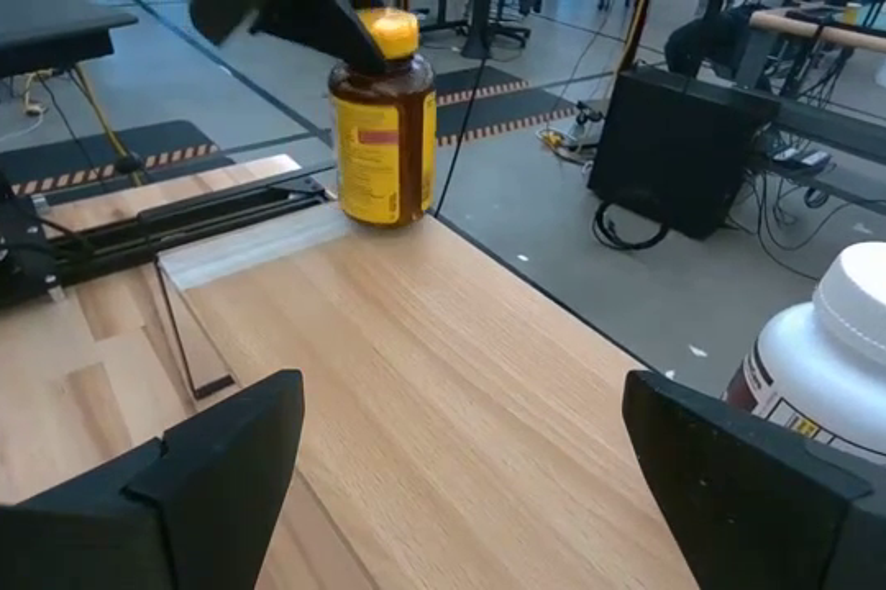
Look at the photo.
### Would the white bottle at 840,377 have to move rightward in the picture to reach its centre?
no

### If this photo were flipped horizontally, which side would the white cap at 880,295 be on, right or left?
left

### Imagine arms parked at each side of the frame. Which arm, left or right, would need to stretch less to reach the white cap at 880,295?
right

